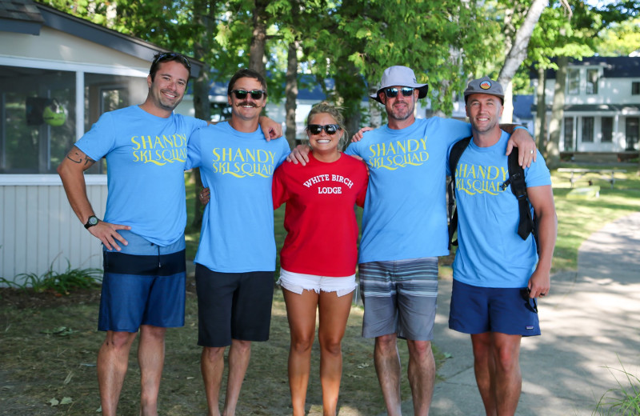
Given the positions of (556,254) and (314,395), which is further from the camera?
(556,254)

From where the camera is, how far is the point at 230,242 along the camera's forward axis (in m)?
4.08

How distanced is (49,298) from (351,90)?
7.12 metres

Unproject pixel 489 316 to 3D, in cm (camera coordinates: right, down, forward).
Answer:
(101, 65, 396)

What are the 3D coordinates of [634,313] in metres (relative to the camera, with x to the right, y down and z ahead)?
(3.43, 1.15, 7.26)

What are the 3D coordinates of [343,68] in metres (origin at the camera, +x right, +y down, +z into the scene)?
(0.43, -2.53, 12.05)

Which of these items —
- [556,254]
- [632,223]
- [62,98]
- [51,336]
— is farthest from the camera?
[632,223]

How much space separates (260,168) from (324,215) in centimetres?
50

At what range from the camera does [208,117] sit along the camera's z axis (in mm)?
15016

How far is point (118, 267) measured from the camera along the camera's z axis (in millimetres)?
3908

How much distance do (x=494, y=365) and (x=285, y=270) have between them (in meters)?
1.40

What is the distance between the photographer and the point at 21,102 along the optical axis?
8484mm

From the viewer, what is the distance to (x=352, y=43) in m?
9.54

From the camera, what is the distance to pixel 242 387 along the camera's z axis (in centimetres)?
514

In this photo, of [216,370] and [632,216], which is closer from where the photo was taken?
[216,370]

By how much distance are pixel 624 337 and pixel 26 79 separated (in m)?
7.52

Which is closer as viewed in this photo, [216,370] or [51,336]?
[216,370]

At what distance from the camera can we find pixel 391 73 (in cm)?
422

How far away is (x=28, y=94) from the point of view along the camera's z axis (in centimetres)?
846

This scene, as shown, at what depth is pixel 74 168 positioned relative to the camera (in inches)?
150

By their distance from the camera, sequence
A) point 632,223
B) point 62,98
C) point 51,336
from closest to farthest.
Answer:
1. point 51,336
2. point 62,98
3. point 632,223

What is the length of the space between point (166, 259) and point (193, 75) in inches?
213

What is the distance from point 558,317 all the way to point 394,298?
12.0 ft
